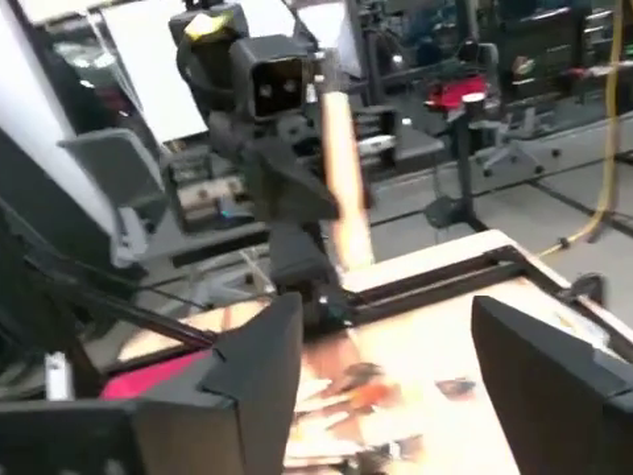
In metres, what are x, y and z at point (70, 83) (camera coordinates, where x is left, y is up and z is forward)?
(1.776, 1.118, 3.258)

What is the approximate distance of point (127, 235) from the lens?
2258mm

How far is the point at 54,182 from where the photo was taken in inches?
118.10

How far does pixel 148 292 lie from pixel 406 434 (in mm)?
2693

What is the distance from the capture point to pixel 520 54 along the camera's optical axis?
1981 mm

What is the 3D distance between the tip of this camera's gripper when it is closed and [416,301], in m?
0.616

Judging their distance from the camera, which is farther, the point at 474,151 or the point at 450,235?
the point at 474,151

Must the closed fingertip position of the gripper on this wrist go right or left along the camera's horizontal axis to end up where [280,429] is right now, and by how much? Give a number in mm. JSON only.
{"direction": "left", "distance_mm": 28}

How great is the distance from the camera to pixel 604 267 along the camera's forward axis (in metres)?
1.996

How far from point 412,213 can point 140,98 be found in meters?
1.980

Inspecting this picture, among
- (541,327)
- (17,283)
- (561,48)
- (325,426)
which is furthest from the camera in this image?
(561,48)

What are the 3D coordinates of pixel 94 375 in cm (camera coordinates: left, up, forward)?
(33.5, -20.9, 68.0)

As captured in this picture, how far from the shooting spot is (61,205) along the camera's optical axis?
294.4cm

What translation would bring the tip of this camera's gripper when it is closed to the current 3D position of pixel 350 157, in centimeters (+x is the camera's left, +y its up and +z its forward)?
(-0.1, 6.9, 16.1)

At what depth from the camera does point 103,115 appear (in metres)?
3.401

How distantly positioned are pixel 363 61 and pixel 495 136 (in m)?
2.673

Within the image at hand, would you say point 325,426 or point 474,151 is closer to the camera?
point 325,426

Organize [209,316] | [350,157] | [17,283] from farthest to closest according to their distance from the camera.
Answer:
[209,316] > [17,283] > [350,157]

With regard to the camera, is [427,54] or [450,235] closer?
[450,235]

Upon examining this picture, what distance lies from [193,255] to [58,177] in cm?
254.0

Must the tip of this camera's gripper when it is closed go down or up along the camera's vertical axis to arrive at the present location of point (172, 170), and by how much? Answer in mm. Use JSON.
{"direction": "up", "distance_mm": 63}

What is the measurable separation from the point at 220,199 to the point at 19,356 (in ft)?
9.873

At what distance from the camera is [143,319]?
2.150 feet

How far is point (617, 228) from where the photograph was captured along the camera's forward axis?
2269 millimetres

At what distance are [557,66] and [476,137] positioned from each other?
147.8 cm

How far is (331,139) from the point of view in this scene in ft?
0.904

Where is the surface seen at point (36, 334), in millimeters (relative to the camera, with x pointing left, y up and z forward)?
(397, -138, 644)
